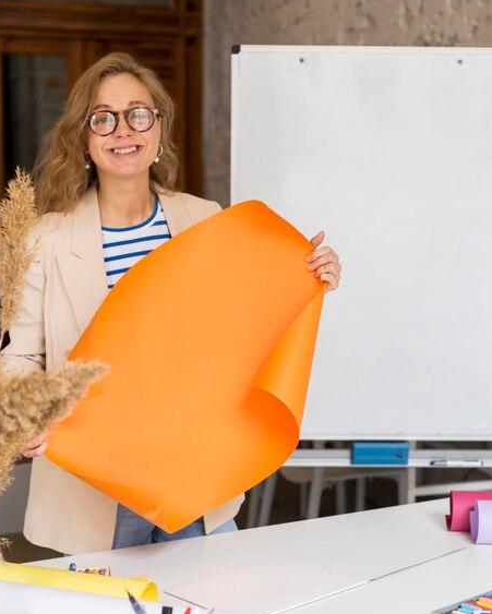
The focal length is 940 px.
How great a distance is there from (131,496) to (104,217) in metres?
0.69

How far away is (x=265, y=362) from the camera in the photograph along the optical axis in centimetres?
178

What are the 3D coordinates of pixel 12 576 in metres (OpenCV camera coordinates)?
(-0.35, 0.41, 1.43)

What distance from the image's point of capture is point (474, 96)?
273 centimetres

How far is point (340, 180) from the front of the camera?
2778 millimetres

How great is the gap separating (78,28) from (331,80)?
146 inches

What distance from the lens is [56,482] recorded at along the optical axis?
6.82 feet

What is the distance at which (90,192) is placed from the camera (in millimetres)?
2167

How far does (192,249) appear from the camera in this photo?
6.12ft

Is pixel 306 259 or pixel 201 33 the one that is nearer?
pixel 306 259

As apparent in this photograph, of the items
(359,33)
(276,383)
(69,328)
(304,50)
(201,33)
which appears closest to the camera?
(276,383)

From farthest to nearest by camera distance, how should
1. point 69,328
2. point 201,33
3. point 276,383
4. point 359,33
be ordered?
point 201,33 → point 359,33 → point 69,328 → point 276,383

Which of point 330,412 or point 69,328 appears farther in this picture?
point 330,412

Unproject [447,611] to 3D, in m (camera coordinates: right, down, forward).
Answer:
(0.32, 0.48, 1.47)

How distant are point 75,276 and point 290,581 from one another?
825 millimetres

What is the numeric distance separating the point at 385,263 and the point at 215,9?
384cm

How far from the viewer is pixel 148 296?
1.81 m

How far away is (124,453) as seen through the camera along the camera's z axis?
171 centimetres

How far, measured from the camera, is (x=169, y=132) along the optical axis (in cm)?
227

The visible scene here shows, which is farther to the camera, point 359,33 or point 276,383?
point 359,33

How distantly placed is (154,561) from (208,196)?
4.71 m

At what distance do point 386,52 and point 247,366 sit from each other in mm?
1325

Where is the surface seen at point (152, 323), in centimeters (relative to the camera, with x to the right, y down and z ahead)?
(-18, 3, 179)
